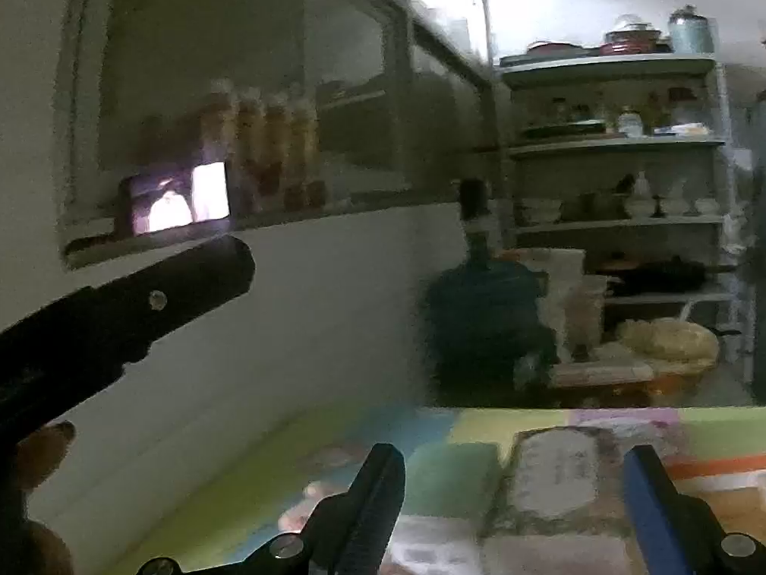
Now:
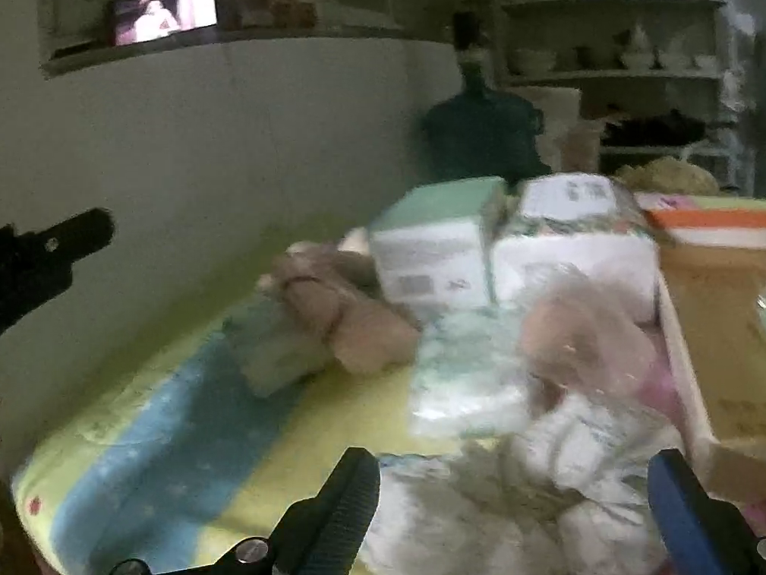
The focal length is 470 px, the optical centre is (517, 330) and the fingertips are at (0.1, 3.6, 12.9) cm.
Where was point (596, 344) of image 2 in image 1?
out of view
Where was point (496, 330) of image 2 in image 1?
out of view
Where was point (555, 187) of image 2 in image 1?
[543, 462]
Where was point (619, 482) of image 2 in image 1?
out of view
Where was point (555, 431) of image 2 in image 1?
out of view
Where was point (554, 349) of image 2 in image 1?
out of view
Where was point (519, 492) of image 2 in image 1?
out of view
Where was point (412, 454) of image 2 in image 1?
out of view
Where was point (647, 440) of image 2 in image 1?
out of view
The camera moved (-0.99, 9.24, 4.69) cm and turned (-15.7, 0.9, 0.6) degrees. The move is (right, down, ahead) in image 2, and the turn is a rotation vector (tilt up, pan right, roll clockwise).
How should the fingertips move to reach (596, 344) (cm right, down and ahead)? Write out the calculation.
Match in image 1: out of view, so can't triangulate
Estimated depth ≈ 18.3 cm
Right of the camera = (x - centre x) * depth / focal length = (596 - 517) * 18.3 / 470 = 3.1 cm
Down from the camera = (y - centre y) * depth / focal length = (344 - 330) * 18.3 / 470 = 0.5 cm
Offset = (right, down, depth) - fingertips = (3.1, 0.5, 18.3) - (0.1, 3.6, 12.9) = (3.0, -3.1, 5.4) cm
If I closed now, would that point be between the fingertips? no
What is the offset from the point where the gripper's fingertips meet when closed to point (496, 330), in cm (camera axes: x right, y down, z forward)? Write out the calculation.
Match in image 1: out of view, so can't triangulate
Estimated depth ≈ 21.7 cm
Right of the camera = (x - centre x) * depth / focal length = (496 - 517) * 21.7 / 470 = -1.0 cm
Down from the camera = (y - centre y) * depth / focal length = (330 - 330) * 21.7 / 470 = 0.0 cm
Offset = (right, down, depth) - fingertips = (-1.0, 0.0, 21.7) - (0.1, 3.6, 12.9) = (-1.1, -3.6, 8.8) cm
If I closed now, would that point be between the fingertips? no
